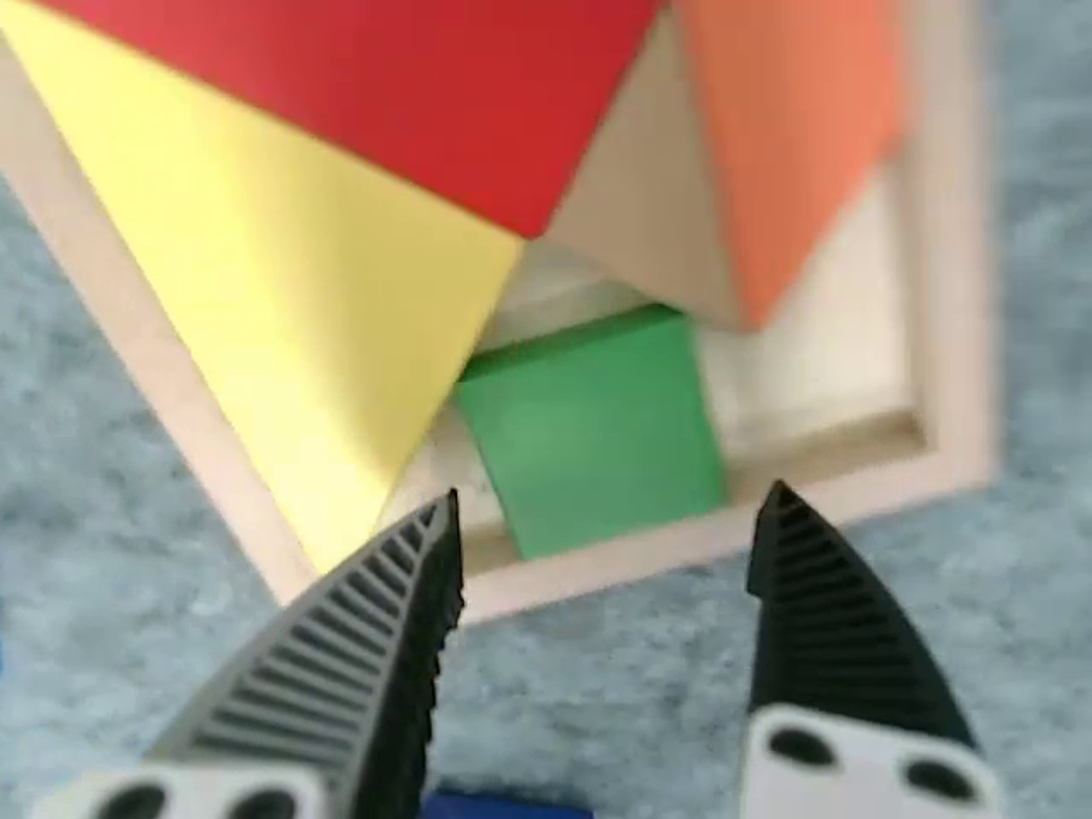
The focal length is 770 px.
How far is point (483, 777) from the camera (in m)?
0.177
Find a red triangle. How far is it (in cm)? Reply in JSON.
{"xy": [475, 98], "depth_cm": 8.6}
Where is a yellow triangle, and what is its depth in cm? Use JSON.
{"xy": [328, 290], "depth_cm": 9.3}
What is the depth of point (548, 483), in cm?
11.6
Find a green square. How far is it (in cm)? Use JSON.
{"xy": [586, 417], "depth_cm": 11.0}
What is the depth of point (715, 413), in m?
0.119
